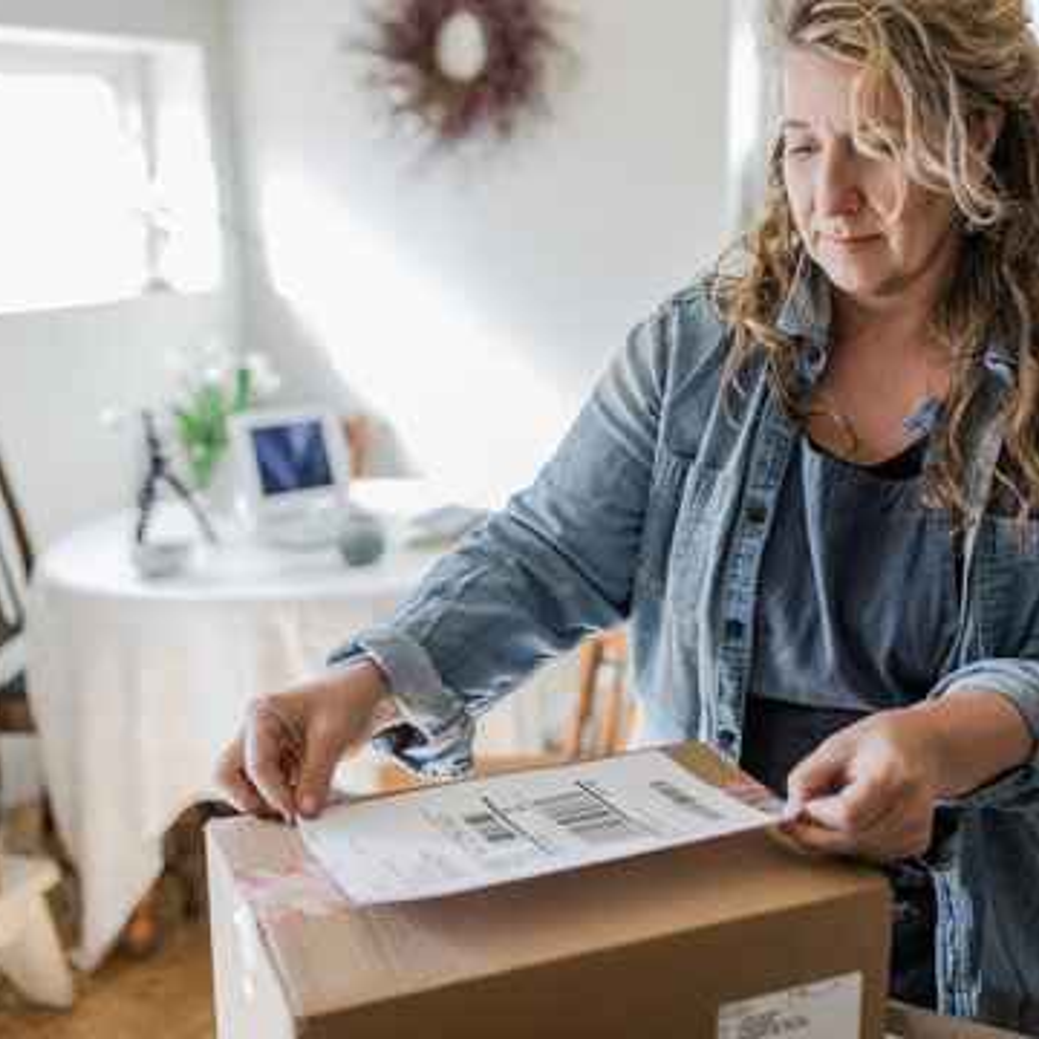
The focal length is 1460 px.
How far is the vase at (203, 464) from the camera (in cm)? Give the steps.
Edges: (205, 443), (205, 489)
True size: about 9.0 cm
Apparent size = 489 - 443 = 46 px
Depth = focal length * true size / apparent size = 1460 * 9.0 / 46 = 285.7 cm
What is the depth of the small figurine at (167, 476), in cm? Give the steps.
Edges: (144, 409), (144, 544)
True size: about 24.2 cm
Apparent size = 544 - 409 = 135 px
Depth = focal length * true size / apparent size = 1460 * 24.2 / 135 = 261.7 cm
